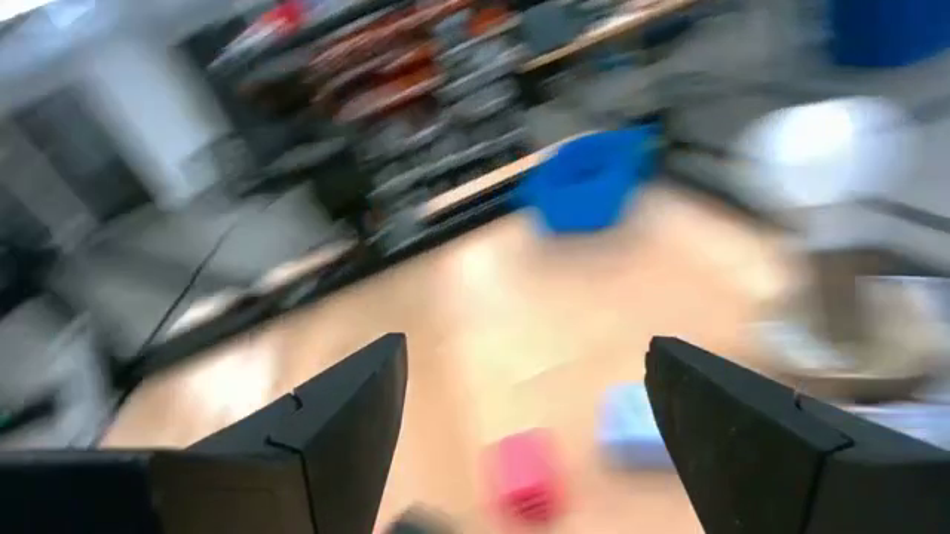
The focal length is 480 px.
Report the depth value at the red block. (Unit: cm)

26.6 centimetres

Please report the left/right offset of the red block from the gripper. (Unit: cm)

right 1.6 centimetres

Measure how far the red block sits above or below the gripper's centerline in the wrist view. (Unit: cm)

down 14.5 centimetres

